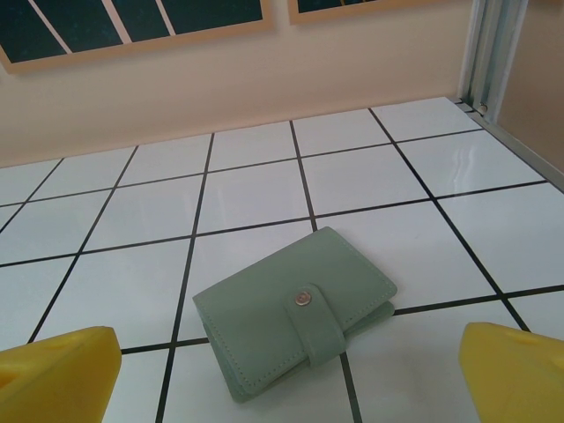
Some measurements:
Would you say the card holder at (264, 335) is less than 0.14 meters from the gripper's fingertips? (yes/no)
If something is missing from the image, reply missing.
yes

